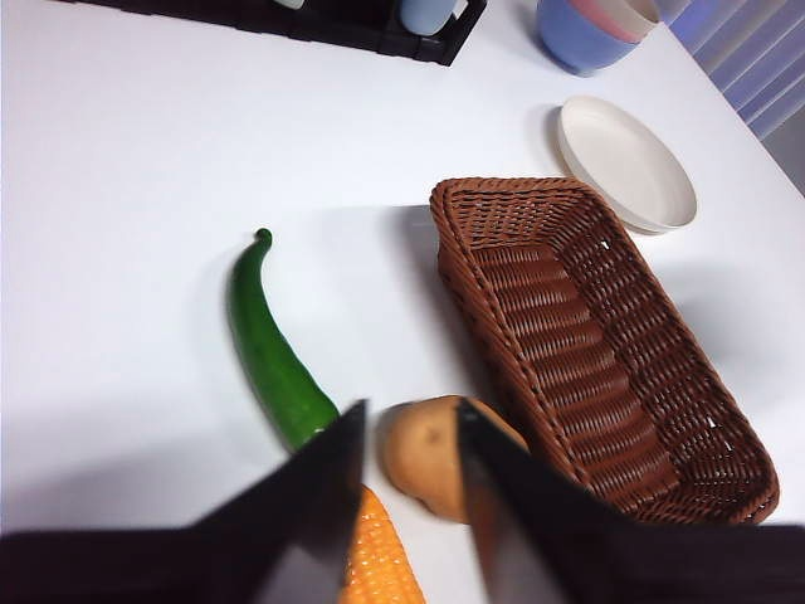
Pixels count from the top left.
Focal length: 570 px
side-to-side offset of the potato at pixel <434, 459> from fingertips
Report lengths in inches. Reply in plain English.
With respect to the gripper tips, the lateral displacement of the potato at pixel <434, 459> is 0.5 in right.
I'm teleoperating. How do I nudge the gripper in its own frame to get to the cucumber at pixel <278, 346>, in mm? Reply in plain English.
In the end effector's frame, the offset from the fingertips to the cucumber at pixel <278, 346> is 75 mm left, 65 mm down and 179 mm forward.
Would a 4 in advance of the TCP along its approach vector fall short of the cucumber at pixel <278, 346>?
Yes
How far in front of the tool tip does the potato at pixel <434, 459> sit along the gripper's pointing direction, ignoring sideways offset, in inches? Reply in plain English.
Projected onto the approach axis, the distance from the fingertips to the potato at pixel <434, 459> comes to 5.7 in.
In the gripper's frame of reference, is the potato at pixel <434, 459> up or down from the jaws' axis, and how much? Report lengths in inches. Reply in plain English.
In the gripper's own frame, the vertical correction needed to align with the potato at pixel <434, 459> is 4.5 in down.
